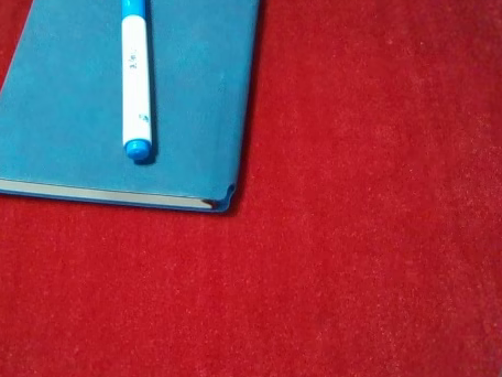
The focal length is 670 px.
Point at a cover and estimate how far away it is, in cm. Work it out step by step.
Location: (203, 78)
Edge pixels: (12, 61), (249, 85)
Size in the image = sqrt((249 - 12)^2 + (85 - 61)^2) = 238 px
Real size ≈ 15.1 cm
Distance from the camera = focal length * real size / size in the image = 670 * 15.1 / 238 = 42.5 cm
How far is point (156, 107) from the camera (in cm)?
40.4
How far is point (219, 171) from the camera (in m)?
0.38
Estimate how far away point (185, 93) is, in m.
0.41
